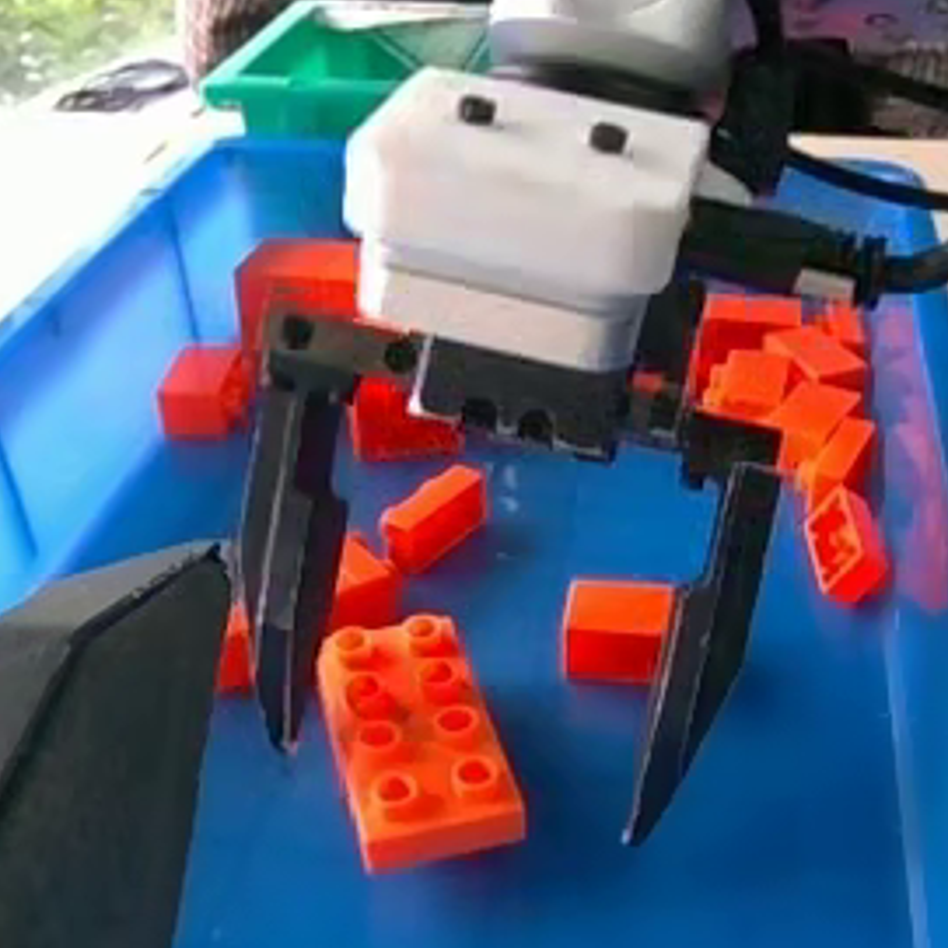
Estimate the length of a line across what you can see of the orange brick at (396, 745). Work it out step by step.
Real size ≈ 3.0 cm
Edge pixels: (338, 761), (490, 720)
Size in the image = sqrt((490 - 338)^2 + (761 - 720)^2) = 157 px
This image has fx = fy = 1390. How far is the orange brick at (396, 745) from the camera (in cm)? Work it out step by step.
Distance from the camera = focal length * real size / size in the image = 1390 * 3.0 / 157 = 26.6 cm
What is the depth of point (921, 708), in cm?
27.6
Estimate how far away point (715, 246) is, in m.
0.218
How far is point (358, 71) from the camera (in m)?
0.566
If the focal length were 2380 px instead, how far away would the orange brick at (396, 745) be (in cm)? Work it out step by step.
Distance from the camera = focal length * real size / size in the image = 2380 * 3.0 / 157 = 45.5 cm
